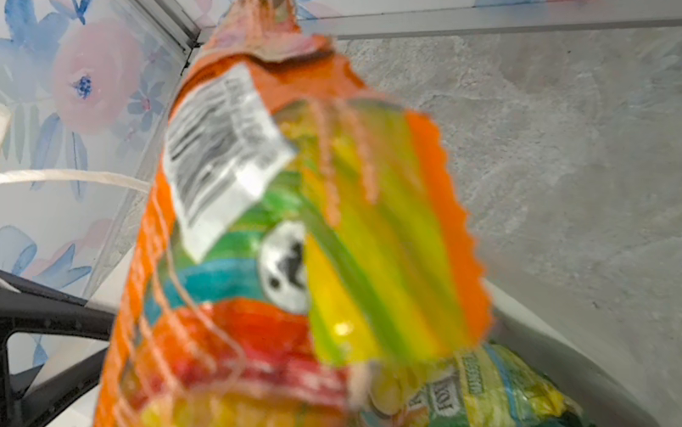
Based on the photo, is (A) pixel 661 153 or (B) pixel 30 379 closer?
(B) pixel 30 379

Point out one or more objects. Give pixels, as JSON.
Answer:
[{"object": "orange packet", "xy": [279, 305]}]

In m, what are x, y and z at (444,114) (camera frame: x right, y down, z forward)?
(0.075, -0.077, 0.522)

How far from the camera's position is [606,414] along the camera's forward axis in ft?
1.08

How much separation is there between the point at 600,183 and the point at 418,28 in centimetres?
20.8

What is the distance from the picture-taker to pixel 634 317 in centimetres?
42.0

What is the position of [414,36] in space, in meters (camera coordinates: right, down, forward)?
(0.060, -0.152, 0.567)

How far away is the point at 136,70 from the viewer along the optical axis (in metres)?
0.69

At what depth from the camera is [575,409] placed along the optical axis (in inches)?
12.97

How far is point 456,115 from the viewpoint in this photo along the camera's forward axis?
0.52m

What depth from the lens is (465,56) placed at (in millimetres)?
536

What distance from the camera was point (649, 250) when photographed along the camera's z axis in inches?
17.02

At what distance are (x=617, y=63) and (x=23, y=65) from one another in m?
0.53

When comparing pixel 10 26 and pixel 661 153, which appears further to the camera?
pixel 10 26

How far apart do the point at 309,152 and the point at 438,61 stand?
0.50m

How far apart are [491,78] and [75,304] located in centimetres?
39.0

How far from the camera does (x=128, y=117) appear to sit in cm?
69.7

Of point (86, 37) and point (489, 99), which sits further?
point (86, 37)
